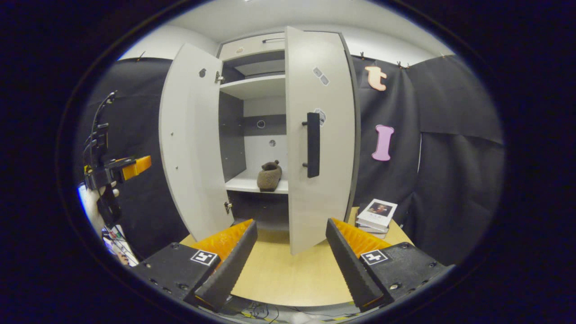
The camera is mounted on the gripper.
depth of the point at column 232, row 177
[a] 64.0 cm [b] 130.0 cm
[a] 64.0 cm
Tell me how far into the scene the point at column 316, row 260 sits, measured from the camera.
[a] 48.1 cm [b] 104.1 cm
[a] 48.1 cm
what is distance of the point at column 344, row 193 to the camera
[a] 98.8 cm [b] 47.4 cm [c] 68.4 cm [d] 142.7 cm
[b] 47.4 cm
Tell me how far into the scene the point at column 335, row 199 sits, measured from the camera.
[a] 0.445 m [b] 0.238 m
[a] 0.445 m
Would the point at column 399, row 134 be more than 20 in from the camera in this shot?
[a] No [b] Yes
[b] Yes
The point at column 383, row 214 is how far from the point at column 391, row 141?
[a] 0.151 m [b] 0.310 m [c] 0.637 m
[c] 0.637 m
